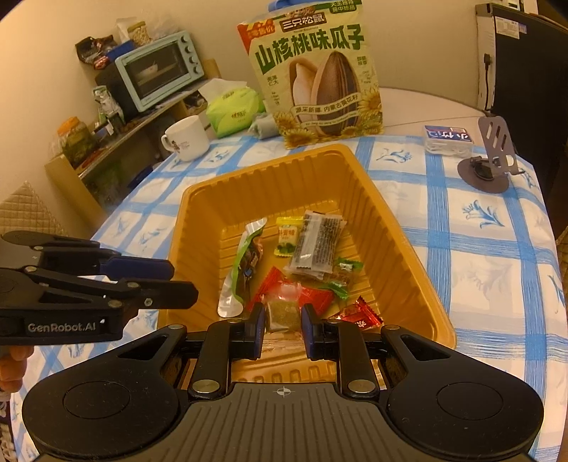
### i need the depth for the spot at column 279, row 189
(Unit: cm)
Roughly 33.4 centimetres

### Range to the spot at column 152, row 159 (cm)?
Roughly 131.6 centimetres

### Could you estimate how far the spot at column 283, row 55 is from the camera (cm)?
Roughly 33.2 centimetres

### Find the depth of the spot at column 208, row 308. (Unit: cm)
Roughly 26.0 centimetres

### Depth estimate for the spot at column 424, row 379, please. (Unit: cm)
Roughly 5.5 centimetres

### What's the distance to the spot at column 329, row 353 from the camera position (cm)?
Roughly 9.1 centimetres

### What's the range from the camera to the spot at column 175, row 216 (cm)?
Roughly 41.6 centimetres

